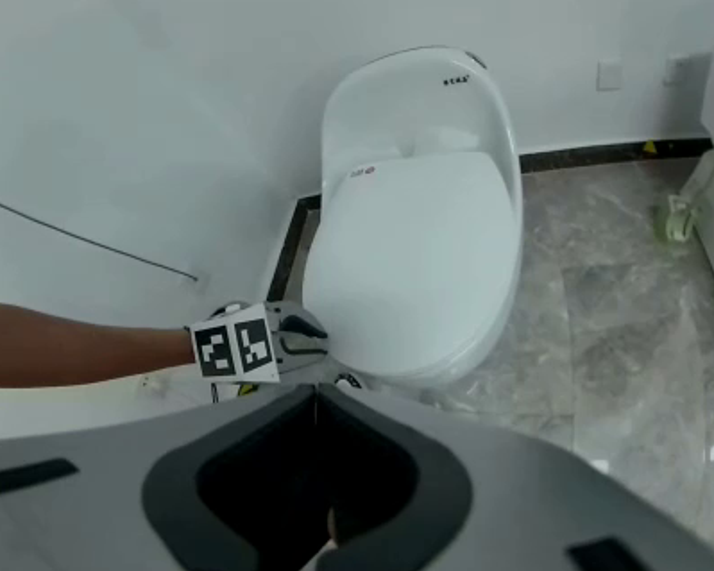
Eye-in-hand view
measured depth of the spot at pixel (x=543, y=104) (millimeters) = 648
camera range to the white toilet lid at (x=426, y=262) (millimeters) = 442
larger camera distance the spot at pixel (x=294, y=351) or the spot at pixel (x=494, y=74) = spot at pixel (x=494, y=74)
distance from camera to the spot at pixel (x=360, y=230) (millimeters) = 516
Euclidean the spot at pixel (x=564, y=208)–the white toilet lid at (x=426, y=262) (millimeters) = 720
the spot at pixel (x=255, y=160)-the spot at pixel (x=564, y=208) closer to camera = spot at pixel (x=564, y=208)
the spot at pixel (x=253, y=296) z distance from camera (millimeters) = 998
